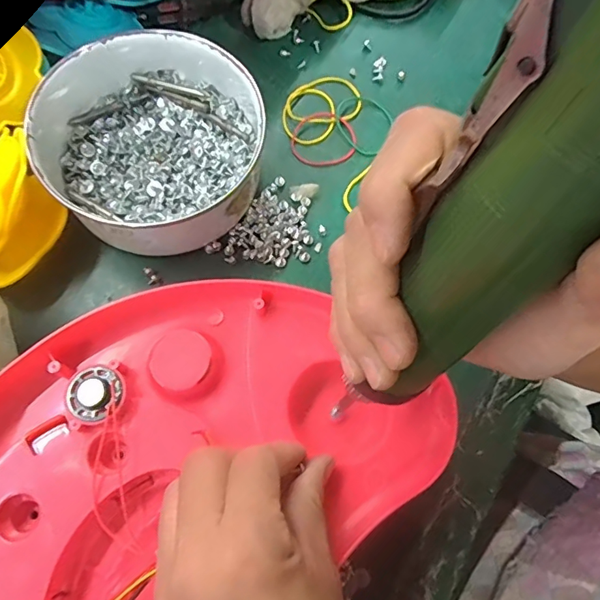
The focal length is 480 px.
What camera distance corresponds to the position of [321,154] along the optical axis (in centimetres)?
35.9

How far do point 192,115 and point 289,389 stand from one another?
20.5cm

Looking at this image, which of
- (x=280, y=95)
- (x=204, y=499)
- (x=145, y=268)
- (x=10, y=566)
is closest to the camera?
(x=204, y=499)

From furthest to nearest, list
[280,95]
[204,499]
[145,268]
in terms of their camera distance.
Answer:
[280,95] → [145,268] → [204,499]

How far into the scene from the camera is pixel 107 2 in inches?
14.24

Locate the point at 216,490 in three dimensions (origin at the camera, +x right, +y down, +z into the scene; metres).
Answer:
(-0.034, 0.079, 0.199)

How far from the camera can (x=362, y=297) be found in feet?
0.521

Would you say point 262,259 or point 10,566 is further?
point 262,259

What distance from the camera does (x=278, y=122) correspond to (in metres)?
0.365

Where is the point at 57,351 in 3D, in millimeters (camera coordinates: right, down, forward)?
(-130, 28, 260)

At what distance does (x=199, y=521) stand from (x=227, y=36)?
368mm

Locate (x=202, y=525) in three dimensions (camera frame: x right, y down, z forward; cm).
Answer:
(-3.8, 8.8, 18.9)

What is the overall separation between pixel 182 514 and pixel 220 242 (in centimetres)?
18.2

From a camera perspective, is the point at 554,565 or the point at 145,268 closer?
the point at 554,565

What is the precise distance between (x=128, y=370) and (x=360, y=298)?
165 mm

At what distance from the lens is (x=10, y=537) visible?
0.239m

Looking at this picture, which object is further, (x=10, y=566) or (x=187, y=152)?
(x=187, y=152)

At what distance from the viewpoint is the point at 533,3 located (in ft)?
0.314

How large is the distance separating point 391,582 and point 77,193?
0.305 m

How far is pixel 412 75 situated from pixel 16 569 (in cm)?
41.4

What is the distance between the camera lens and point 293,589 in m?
0.172

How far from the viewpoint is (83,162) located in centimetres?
33.0

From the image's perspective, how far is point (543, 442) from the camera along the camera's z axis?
0.357 m
